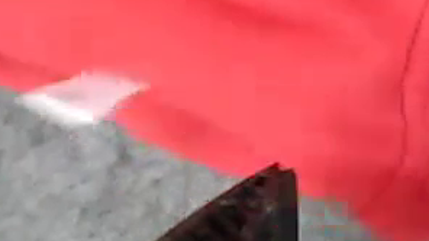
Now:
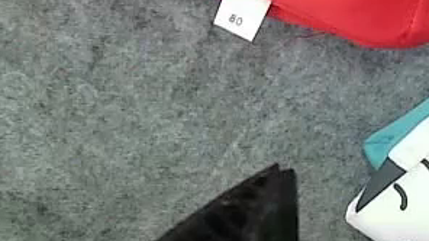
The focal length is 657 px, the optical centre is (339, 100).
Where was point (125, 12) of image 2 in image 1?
[20, 126]
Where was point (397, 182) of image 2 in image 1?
out of view
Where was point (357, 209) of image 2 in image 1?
out of view
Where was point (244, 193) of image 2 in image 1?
on the gripper
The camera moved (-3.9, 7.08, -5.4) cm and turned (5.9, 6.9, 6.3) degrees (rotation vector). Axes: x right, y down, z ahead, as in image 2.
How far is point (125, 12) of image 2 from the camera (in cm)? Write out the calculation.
In image 1: (20, 126)
Lens distortion: small
Corrected for the turn = (20, 126) rotated by (-5.9, -6.9, -6.3) degrees = (-80, 241)
Shift in y = 241 - 12 = 229 px
Pixels from centre = 241 - 100 = 141 px
Depth = (focal length * move down - pixels from centre * move ahead) / shift = (657 * 7.08 - 141 * (-5.4)) / 229 = (4651.56 - (-761.4)) / 229 = 5412.96 / 229 = 23.6 cm
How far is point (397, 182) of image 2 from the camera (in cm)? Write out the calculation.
In image 1: out of view, so can't triangulate
Depth by eye ~ 24.1 cm
